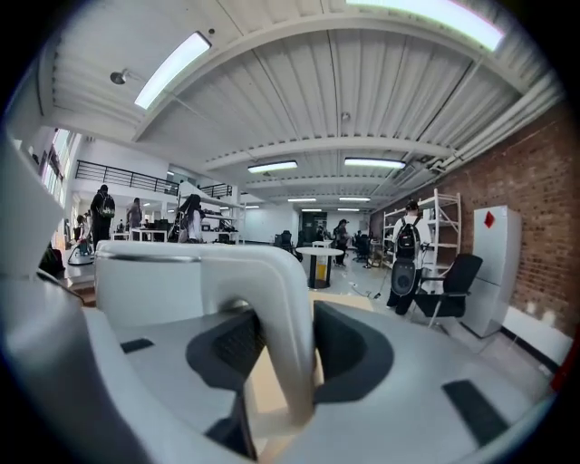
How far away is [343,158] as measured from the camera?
290.6 centimetres

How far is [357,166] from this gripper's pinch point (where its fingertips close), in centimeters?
399.8

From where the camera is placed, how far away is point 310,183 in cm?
431.3

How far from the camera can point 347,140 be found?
2.105 m

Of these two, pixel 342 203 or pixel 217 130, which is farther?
pixel 342 203

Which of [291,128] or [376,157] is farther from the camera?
[376,157]

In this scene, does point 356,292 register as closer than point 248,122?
No

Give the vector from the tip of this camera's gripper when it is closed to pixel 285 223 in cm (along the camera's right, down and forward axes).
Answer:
(-23.9, -47.0, 509.2)

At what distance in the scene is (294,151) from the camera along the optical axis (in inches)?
97.14

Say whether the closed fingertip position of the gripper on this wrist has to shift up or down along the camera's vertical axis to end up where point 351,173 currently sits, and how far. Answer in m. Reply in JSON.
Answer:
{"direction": "up", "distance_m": 1.854}

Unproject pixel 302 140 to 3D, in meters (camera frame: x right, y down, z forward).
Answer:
(0.208, -1.829, 2.347)

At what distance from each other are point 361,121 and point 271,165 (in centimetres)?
190.7

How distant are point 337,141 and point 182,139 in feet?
9.996

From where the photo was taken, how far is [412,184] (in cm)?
299.6

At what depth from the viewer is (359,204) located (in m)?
4.795

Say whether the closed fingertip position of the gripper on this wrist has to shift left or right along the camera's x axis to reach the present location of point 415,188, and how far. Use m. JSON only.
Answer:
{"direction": "right", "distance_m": 3.713}

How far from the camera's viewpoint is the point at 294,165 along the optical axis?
2.693 m

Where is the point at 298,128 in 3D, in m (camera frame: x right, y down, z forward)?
(0.123, -1.834, 2.020)

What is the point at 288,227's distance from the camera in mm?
5162

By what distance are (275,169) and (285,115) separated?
1.253 meters

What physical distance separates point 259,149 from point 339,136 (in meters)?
1.639

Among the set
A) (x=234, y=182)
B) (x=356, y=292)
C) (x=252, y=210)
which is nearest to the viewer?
(x=356, y=292)

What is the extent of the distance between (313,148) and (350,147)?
2.253ft

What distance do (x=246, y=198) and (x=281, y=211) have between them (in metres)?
1.591

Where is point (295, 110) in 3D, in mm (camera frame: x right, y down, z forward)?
(65, -1824, 1605)

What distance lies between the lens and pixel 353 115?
1577mm

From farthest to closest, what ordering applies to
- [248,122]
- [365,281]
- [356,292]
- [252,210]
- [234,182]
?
[252,210], [234,182], [365,281], [356,292], [248,122]
